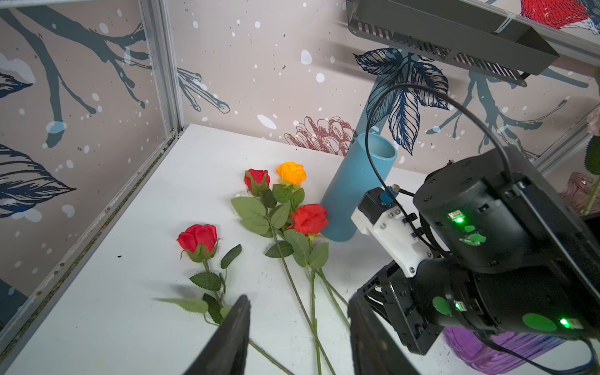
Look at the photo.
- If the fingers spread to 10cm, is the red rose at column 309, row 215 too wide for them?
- no
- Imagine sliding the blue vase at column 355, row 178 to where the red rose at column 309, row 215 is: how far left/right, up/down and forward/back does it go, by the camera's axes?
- 7.6cm to the left, then 6.4cm down, then 3.9cm forward
